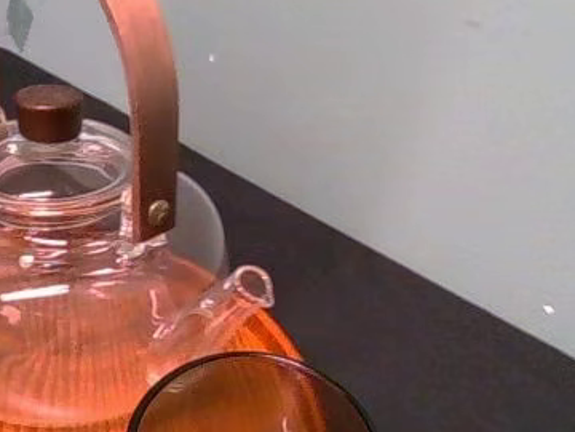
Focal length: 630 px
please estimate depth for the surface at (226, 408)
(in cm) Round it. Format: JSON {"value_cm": 19}
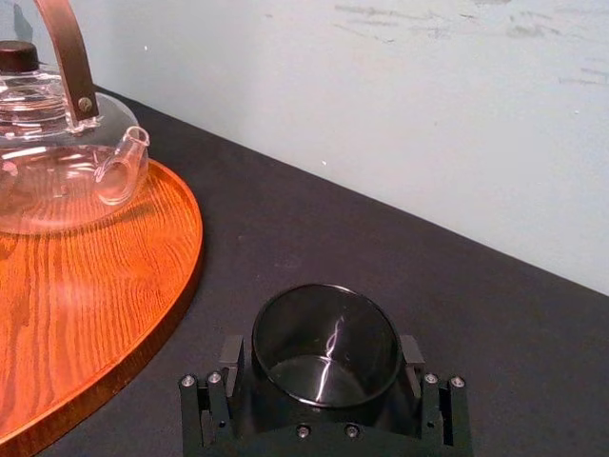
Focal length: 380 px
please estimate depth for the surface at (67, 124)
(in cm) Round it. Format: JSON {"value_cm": 26}
